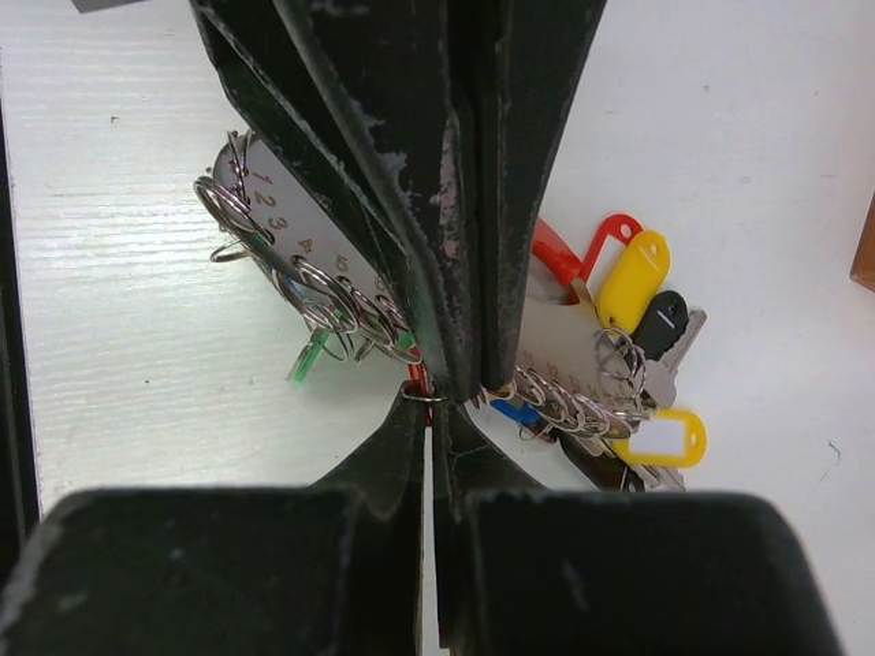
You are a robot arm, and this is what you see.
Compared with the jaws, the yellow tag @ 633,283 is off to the right.
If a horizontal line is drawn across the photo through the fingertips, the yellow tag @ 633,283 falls above it.
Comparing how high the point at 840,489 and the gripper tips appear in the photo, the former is lower.
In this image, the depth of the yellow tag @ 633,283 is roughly 20.7 centimeters.
